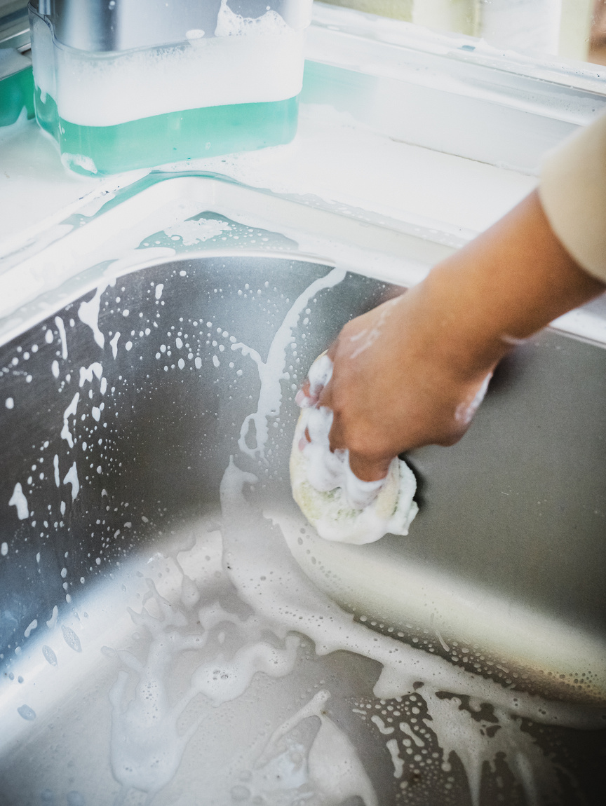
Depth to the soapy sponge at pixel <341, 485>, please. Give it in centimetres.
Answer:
56.2 cm
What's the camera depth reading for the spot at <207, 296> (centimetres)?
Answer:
57.7 cm
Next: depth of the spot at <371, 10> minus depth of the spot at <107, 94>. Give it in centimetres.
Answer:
13.7 cm
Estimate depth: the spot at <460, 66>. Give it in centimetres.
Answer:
63.3 cm
